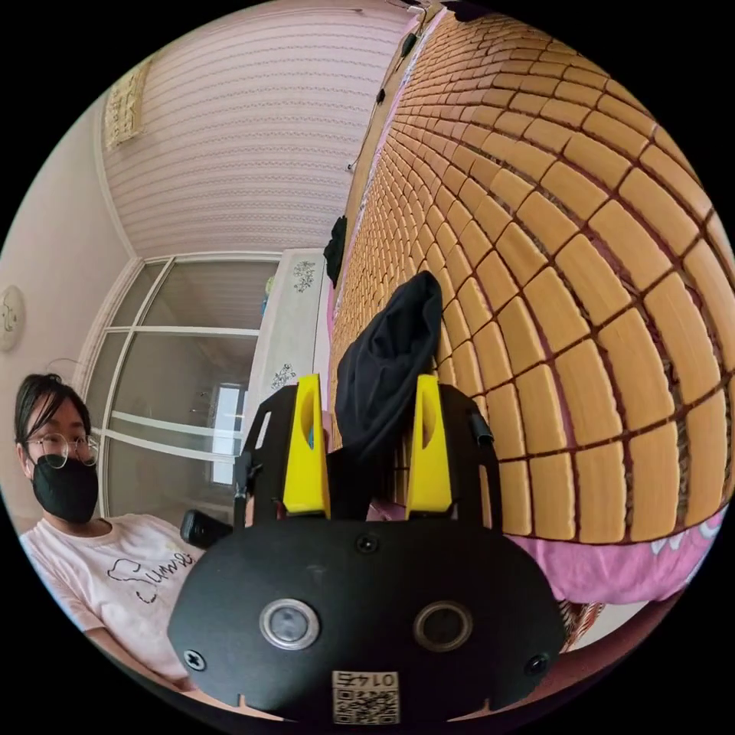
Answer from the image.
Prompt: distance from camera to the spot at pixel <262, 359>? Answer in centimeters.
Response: 136.4cm

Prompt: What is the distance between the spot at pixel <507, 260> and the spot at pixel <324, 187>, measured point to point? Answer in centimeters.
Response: 191.3cm

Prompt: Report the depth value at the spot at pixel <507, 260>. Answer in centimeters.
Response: 9.3cm

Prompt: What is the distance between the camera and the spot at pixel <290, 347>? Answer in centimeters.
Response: 141.7cm

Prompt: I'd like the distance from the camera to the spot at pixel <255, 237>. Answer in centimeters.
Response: 159.0cm

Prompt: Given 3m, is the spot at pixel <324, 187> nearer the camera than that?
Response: yep

